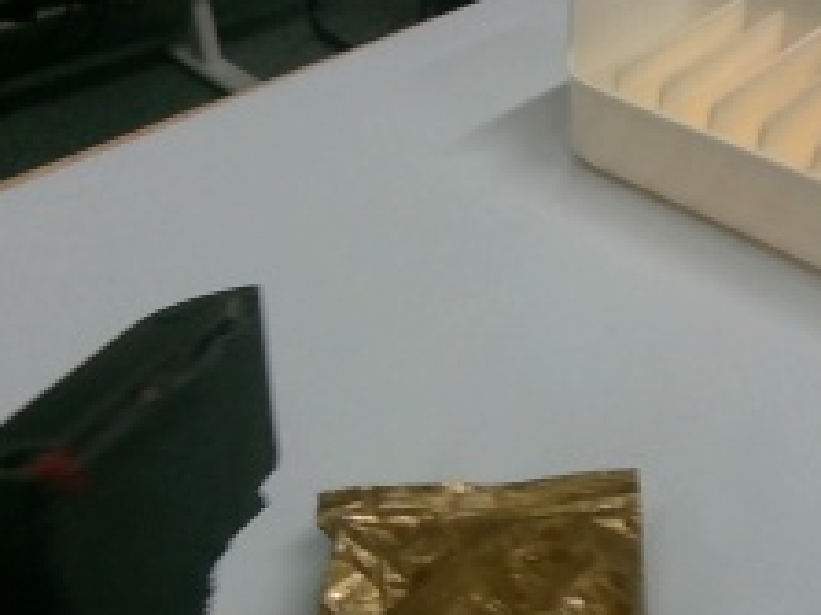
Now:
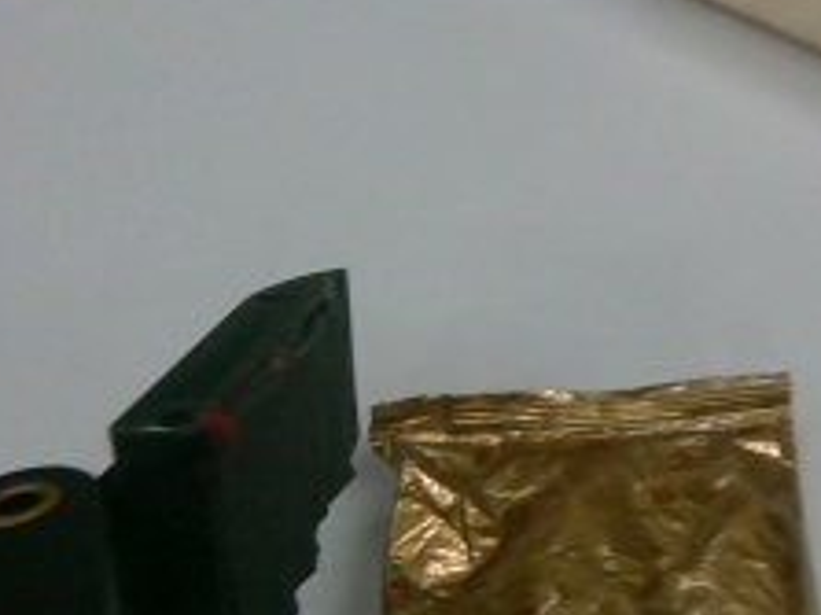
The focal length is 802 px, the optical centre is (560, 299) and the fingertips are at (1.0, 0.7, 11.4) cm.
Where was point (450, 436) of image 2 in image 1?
[378, 517]
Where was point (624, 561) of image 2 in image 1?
[496, 604]
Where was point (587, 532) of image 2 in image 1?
[472, 583]
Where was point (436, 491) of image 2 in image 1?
[362, 555]
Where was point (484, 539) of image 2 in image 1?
[395, 590]
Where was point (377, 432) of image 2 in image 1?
[322, 514]
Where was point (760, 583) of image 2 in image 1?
out of view
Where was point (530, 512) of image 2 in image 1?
[432, 571]
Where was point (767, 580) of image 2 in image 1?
out of view
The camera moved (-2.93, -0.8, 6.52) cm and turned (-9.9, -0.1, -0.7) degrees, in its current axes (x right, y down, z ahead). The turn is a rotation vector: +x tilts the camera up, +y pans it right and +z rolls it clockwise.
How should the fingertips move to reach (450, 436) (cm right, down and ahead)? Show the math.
In image 1: (378, 517)
Lens distortion: small
Corrected for the turn = (378, 517) rotated by (9.9, 0.1, 0.7) degrees = (383, 371)
Disparity in x = 383 - 450 = -67 px
Pixels from centre = 383 - 560 = -177 px
Depth = (focal length * move right - pixels from centre * move ahead) / disparity = (802 * (-2.93) - (-177) * 6.52) / (-67) = (-2349.86 - (-1154.04)) / (-67) = -1195.82 / (-67) = 17.8 cm
Right of the camera = (x - centre x) * depth / focal length = (450 - 560) * 17.8 / 802 = -2.4 cm
Down from the camera = (y - centre y) * depth / focal length = (436 - 299) * 17.8 / 802 = 3.0 cm
Offset = (right, down, depth) - fingertips = (-2.4, 3.0, 17.8) - (1.0, 0.7, 11.4) = (-3.4, 2.3, 6.4) cm
Between the fingers? no
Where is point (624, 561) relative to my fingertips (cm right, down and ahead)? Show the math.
In image 1: (496, 604)
Lens distortion: small
Corrected for the turn = (496, 604) rotated by (9.9, 0.1, 0.7) degrees = (498, 453)
Disparity in x = 498 - 624 = -126 px
Pixels from centre = 498 - 560 = -62 px
Depth = (focal length * move right - pixels from centre * move ahead) / disparity = (802 * (-2.93) - (-62) * 6.52) / (-126) = (-2349.86 - (-404.24)) / (-126) = -1945.62 / (-126) = 15.4 cm
Right of the camera = (x - centre x) * depth / focal length = (624 - 560) * 15.4 / 802 = 1.2 cm
Down from the camera = (y - centre y) * depth / focal length = (561 - 299) * 15.4 / 802 = 5.0 cm
Offset = (right, down, depth) - fingertips = (1.2, 5.0, 15.4) - (1.0, 0.7, 11.4) = (0.2, 4.3, 4.0) cm
Between the fingers? no
